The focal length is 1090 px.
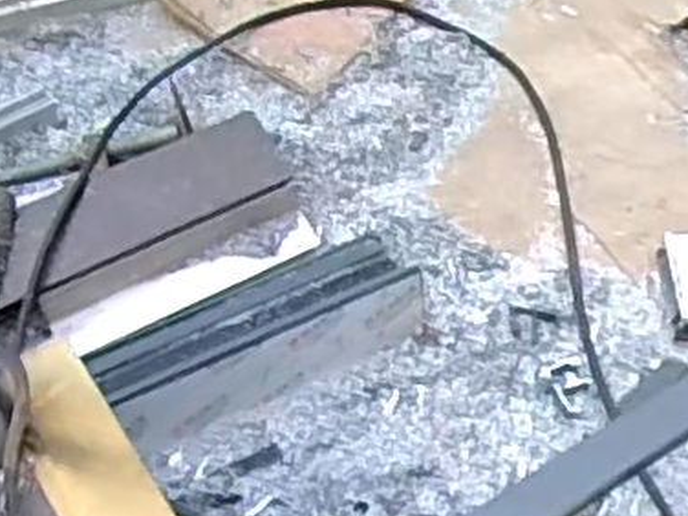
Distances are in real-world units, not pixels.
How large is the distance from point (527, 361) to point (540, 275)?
8.0 centimetres

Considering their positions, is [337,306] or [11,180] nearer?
[337,306]

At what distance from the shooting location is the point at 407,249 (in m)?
0.86

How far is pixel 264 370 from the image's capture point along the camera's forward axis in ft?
2.58

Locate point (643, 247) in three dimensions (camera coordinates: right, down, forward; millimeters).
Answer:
(235, -8, 881)

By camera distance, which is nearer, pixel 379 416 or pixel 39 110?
pixel 379 416

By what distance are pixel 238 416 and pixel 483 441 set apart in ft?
0.57

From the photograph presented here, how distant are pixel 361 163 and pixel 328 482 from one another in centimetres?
28.0

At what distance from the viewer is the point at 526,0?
3.340ft

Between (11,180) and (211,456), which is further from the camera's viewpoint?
(11,180)

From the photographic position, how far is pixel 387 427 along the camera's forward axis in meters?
0.79

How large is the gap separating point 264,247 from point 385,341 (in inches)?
4.71

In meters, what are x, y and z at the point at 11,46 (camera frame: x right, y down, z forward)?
(-0.301, -0.192, 0.970)

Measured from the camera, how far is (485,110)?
94.8 cm

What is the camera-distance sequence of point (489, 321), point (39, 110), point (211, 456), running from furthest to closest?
point (39, 110), point (489, 321), point (211, 456)

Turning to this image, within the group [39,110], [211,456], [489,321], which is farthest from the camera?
[39,110]

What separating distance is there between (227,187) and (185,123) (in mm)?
91

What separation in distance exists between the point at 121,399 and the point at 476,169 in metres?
0.36

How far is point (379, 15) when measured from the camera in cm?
99.5

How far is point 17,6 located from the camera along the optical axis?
0.99m

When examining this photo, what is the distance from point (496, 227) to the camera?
890mm

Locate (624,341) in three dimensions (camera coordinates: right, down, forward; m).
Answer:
(0.208, 0.061, 0.832)

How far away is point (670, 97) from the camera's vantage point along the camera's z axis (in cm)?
95.5
